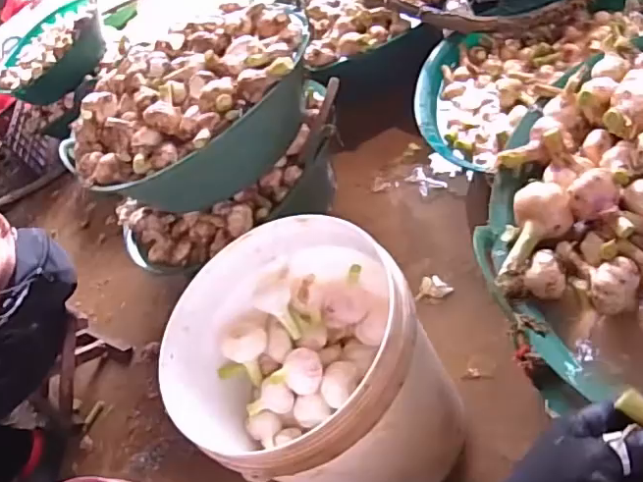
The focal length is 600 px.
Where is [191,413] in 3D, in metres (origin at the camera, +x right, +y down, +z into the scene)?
(-0.158, 0.207, 0.695)

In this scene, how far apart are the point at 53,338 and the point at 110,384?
17.6 cm

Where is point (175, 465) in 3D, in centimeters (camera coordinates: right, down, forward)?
(-28.3, 42.8, 107.6)

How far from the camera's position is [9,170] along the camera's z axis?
2.19 metres

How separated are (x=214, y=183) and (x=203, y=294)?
39.0 cm

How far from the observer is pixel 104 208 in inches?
68.57

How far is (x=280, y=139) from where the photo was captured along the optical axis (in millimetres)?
1120

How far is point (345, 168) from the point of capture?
1.38 m

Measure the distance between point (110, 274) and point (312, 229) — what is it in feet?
3.20

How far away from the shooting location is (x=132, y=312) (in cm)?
140.7

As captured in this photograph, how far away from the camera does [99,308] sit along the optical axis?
146.0cm

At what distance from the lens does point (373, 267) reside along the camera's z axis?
76.5 centimetres

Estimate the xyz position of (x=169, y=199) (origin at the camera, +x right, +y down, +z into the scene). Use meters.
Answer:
(-0.304, -0.084, 1.180)

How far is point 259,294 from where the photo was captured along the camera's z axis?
2.716 ft

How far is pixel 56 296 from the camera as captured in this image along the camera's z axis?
3.788ft
